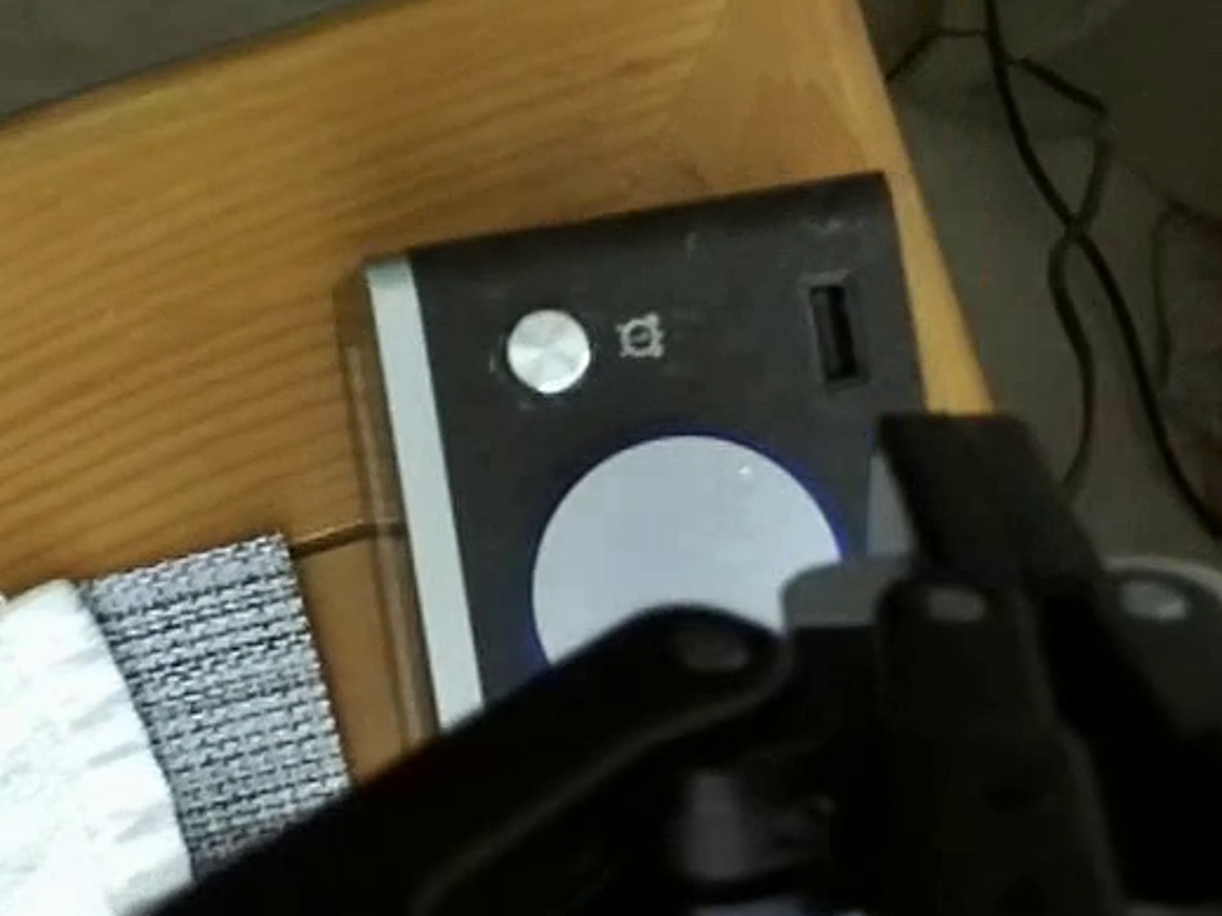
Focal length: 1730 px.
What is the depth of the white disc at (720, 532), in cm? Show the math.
Actual size ≈ 3.7 cm
Opposite edges: (538, 559), (824, 517)
Size in the image = √((824 - 538)² + (559 - 517)²) = 289 px
Distance from the camera = focal length · actual size / size in the image = 1730 · 3.7 / 289 = 22.1 cm
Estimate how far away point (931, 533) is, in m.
0.14
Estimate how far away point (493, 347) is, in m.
0.22
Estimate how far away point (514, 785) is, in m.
0.10
